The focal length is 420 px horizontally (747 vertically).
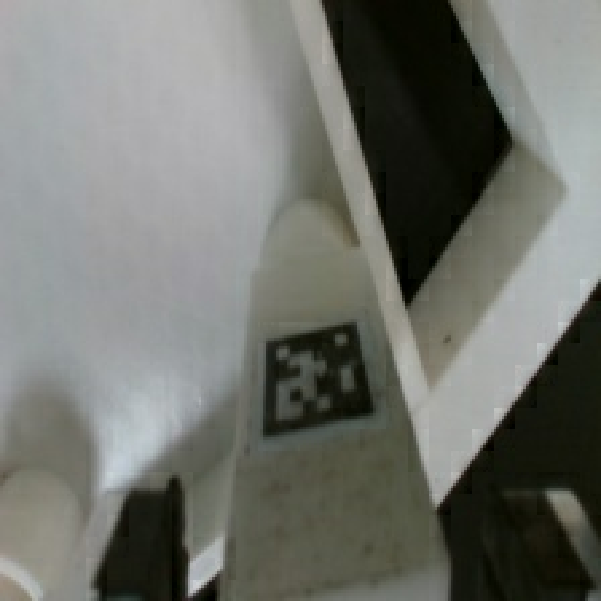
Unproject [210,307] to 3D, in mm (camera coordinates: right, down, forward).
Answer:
(-31, 2, 141)

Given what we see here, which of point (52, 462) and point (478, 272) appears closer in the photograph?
point (478, 272)

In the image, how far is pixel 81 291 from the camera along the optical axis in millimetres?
138

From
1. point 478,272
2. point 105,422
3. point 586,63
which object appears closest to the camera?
point 586,63

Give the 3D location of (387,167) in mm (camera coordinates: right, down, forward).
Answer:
(26, -23, 132)

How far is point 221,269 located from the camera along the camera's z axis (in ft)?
0.453

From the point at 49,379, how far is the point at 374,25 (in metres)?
0.125

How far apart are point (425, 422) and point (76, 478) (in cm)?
12.4

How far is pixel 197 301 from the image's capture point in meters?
0.140

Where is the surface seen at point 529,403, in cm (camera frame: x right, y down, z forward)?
(8.4, 2.3, 15.9)

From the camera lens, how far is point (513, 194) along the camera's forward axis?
0.403 feet

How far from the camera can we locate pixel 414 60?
12.5 cm

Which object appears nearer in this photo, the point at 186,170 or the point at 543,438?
the point at 186,170

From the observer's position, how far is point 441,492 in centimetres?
13.5

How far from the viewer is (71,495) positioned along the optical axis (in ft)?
0.513

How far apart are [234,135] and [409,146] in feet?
0.176

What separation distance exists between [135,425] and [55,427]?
0.028 m

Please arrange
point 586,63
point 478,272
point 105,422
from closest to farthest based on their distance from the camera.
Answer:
point 586,63
point 478,272
point 105,422

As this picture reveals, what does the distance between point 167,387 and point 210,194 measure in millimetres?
43

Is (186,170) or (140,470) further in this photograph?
(140,470)

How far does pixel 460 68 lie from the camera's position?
126mm

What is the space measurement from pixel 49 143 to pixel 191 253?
0.145ft

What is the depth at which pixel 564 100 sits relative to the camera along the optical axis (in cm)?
10.5
